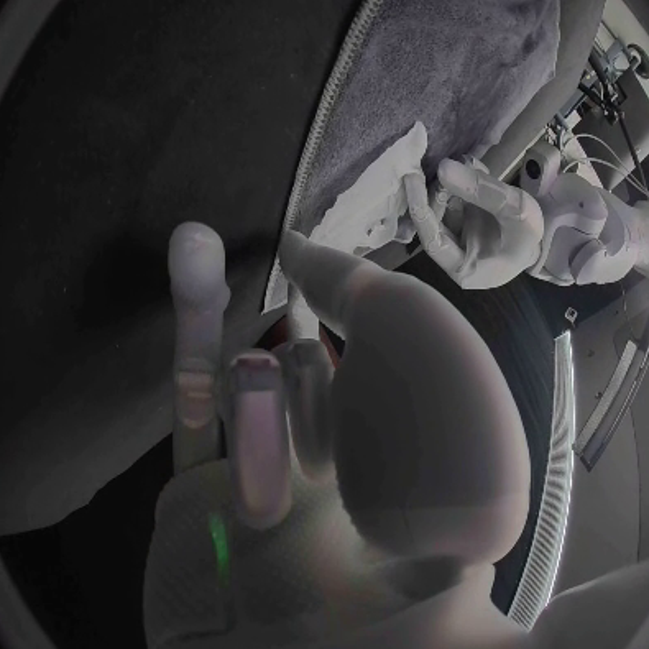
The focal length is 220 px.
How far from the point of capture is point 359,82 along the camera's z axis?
0.236ft

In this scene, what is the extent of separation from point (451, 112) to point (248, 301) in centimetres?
20.0

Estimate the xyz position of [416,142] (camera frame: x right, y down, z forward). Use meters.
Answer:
(0.063, -0.103, 0.127)

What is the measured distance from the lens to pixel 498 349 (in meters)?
1.217

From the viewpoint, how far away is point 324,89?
0.070 metres

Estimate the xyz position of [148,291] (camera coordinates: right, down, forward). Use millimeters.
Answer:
(-87, -13, 89)

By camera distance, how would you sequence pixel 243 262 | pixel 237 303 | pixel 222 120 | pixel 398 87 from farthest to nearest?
pixel 237 303
pixel 243 262
pixel 398 87
pixel 222 120

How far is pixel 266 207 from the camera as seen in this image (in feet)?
0.354

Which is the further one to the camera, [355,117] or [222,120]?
[355,117]

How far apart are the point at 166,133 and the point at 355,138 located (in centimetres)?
8.8

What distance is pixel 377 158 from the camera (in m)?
0.126

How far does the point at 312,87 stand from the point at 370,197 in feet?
0.324

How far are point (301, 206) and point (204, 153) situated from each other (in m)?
0.063

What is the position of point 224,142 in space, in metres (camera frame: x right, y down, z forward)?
(-0.037, -0.053, 0.065)

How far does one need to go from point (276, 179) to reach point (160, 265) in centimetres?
6.4

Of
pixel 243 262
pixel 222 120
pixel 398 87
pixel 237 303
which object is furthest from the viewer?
pixel 237 303

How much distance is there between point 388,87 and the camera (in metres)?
0.081

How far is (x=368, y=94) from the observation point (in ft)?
0.263

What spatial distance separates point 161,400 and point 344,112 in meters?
0.240

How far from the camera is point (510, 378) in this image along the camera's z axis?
45.90 inches

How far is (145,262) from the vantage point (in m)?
0.077

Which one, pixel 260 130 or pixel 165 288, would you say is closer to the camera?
pixel 260 130

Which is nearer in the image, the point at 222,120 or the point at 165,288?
the point at 222,120
